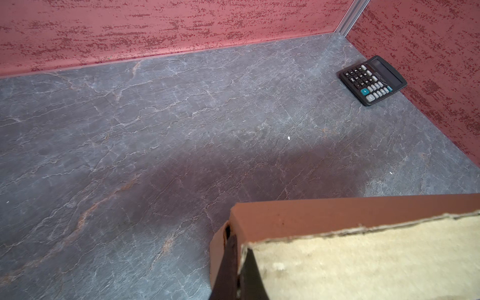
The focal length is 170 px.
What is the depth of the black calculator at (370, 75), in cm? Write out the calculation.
Physical size ≈ 12.0 cm
Opposite edges: (363, 62), (384, 98)
Size in the image = √((384 - 363)² + (98 - 62)²) = 42 px
Distance from the camera = focal length · physical size / size in the image = 170 · 12.0 / 42 = 48.6 cm
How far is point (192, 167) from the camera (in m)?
0.28
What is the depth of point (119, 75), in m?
0.34
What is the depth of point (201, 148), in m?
0.30
